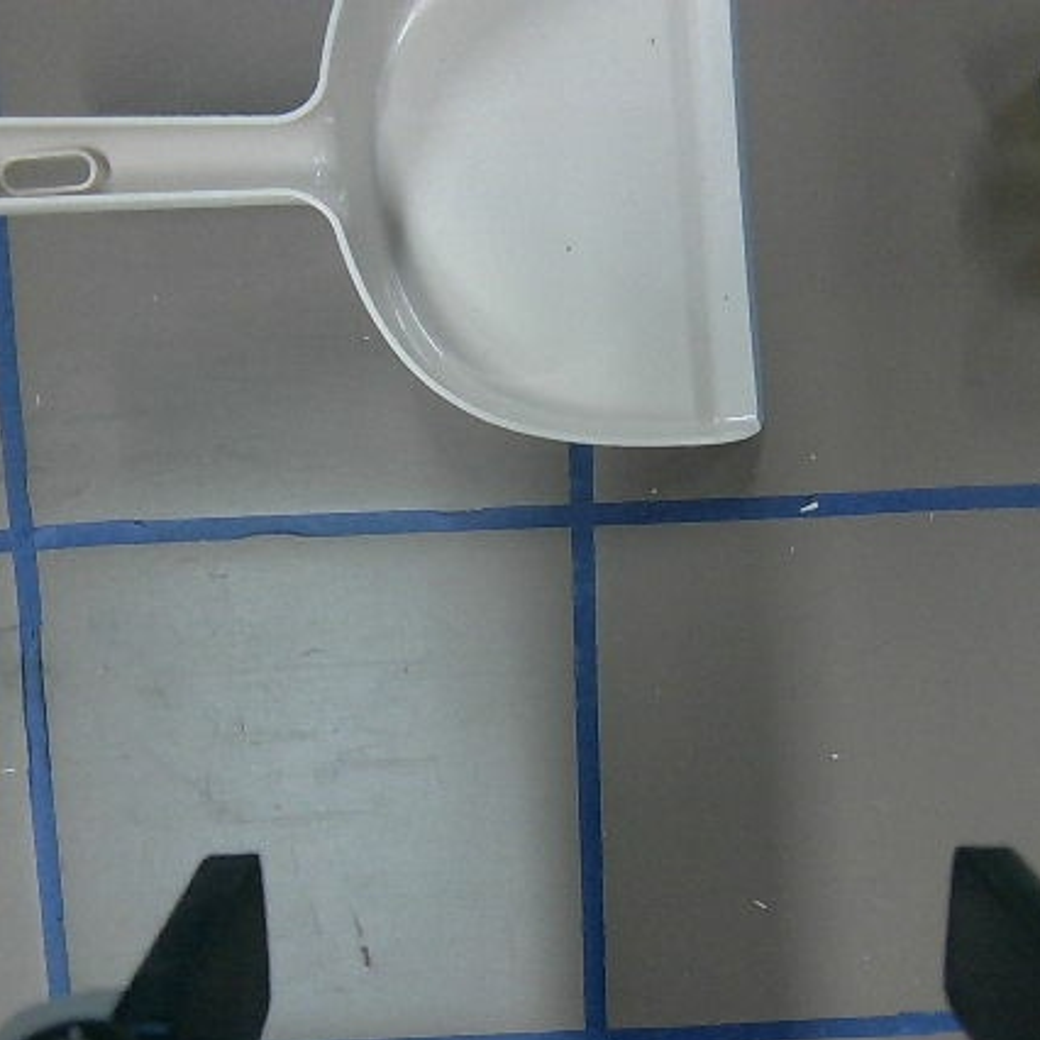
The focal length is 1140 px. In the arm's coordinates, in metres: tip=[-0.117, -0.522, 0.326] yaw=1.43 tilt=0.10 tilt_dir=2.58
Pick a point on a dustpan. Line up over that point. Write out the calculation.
Dustpan: pixel (557, 218)
Where the gripper would land: (539, 582)
Error right in the picture ≈ 0.010 m
Error up in the picture ≈ 0.150 m
Picture right, in the arm's axes = (cos(yaw), sin(yaw)) = (cos(1.43), sin(1.43)) = (0.140, 0.990)
Picture up, in the arm's axes = (-sin(yaw), cos(yaw)) = (-0.990, 0.140)
Move = error right * picture right + error up * picture up = 0.010 * (0.140, 0.990) + 0.150 * (-0.990, 0.140) = (-0.147, 0.031) m
Goal = tip + move = (-0.117, -0.522) + (-0.147, 0.031) = (-0.264, -0.491) m
Length of the move = sqrt((-0.147)^2 + 0.031^2) = 0.150 m
Lined up to begin with (within 0.02 m)? 0.150 >= 0.02, so no
